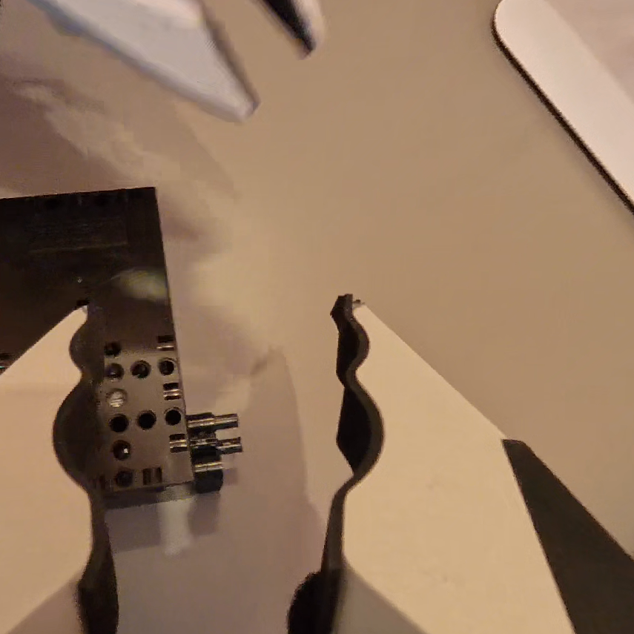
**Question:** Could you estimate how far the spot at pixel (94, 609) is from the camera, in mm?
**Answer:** 66

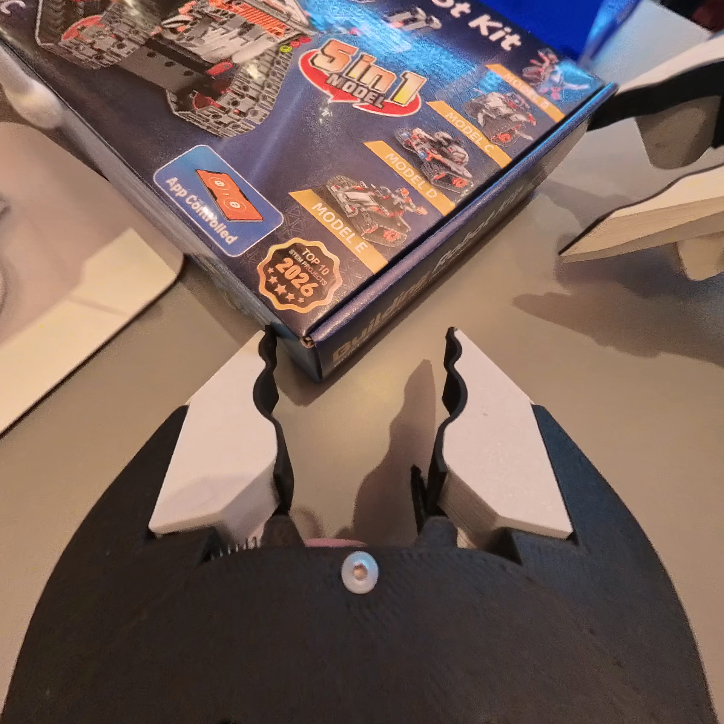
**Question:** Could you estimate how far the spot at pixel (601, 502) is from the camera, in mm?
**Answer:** 63

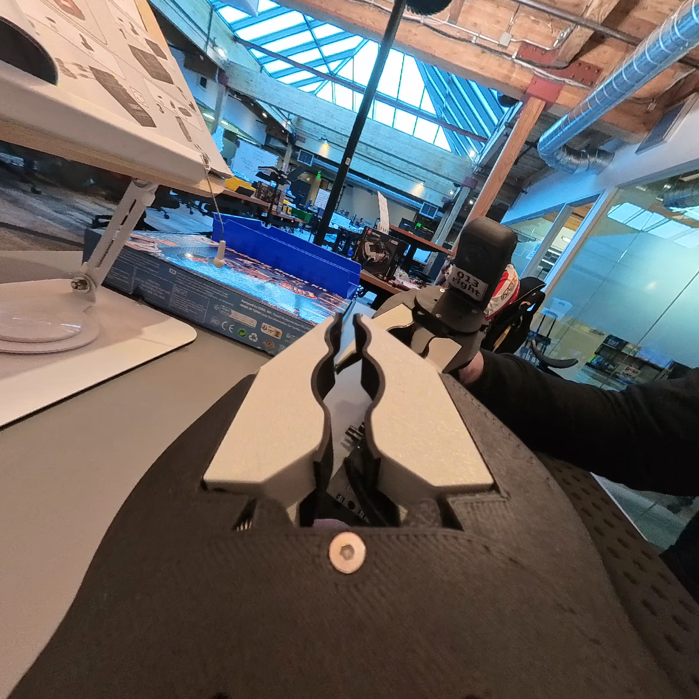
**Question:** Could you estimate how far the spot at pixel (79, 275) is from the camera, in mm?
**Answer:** 303

